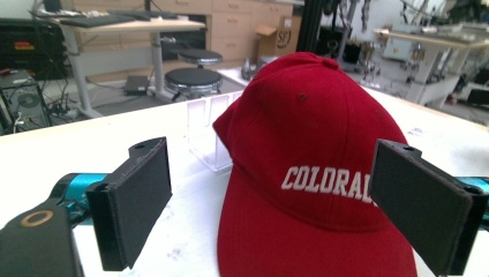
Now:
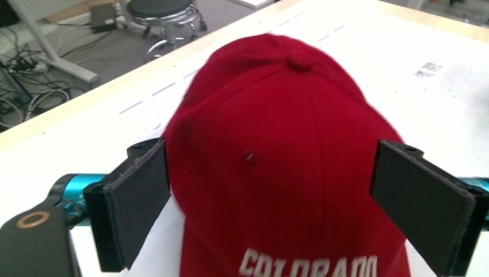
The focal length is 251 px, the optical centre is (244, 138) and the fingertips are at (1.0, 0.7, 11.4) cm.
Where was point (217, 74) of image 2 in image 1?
[275, 65]
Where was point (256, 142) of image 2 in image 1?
[306, 90]
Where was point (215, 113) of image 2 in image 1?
[278, 78]
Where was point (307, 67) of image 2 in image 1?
[335, 67]
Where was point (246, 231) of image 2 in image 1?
[291, 153]
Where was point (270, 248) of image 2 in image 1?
[307, 162]
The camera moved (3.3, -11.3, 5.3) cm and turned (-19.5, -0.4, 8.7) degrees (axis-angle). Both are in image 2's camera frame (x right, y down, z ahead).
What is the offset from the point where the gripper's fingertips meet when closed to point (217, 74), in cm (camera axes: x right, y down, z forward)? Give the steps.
In image 1: (275, 65)
Lens distortion: small
Corrected for the turn = (275, 65) rotated by (19.5, 0.4, -8.7) degrees = (262, -47)
Parallax in y = -47 − 74 = -121 px
Pixels from centre = -47 − 138 = -185 px
Depth = (focal length × move down − pixels from centre × move ahead) / parallax = (251 × (-11.3) − (-185) × 5.3) / (-121) = (-2836.3 − (-980.5)) / (-121) = -1855.8 / (-121) = 15.3 cm
Right of the camera = (x − centre x) × depth / focal length = (217 − 244) × 15.3 / 251 = -1.6 cm
Down from the camera = (y − centre y) × depth / focal length = (74 − 138) × 15.3 / 251 = -3.9 cm
From the fingertips = (right, down, depth) − fingertips = (-1.6, -3.9, 15.3) − (1.0, 0.7, 11.4) = (-2.6, -4.6, 3.9) cm
Between the fingers? no
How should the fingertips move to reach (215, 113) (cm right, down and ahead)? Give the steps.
In image 1: (278, 78)
Lens distortion: small
Corrected for the turn = (278, 78) rotated by (19.5, 0.4, -8.7) degrees = (267, -30)
Parallax in y = -30 − 113 = -143 px
Pixels from centre = -30 − 138 = -168 px
Depth = (focal length × move down − pixels from centre × move ahead) / parallax = (251 × (-11.3) − (-168) × 5.3) / (-143) = (-2836.3 − (-890.4)) / (-143) = -1945.9 / (-143) = 13.6 cm
Right of the camera = (x − centre x) × depth / focal length = (215 − 244) × 13.6 / 251 = -1.6 cm
Down from the camera = (y − centre y) × depth / focal length = (113 − 138) × 13.6 / 251 = -1.4 cm
From the fingertips = (right, down, depth) − fingertips = (-1.6, -1.4, 13.6) − (1.0, 0.7, 11.4) = (-2.6, -2.1, 2.2) cm
Between the fingers? no
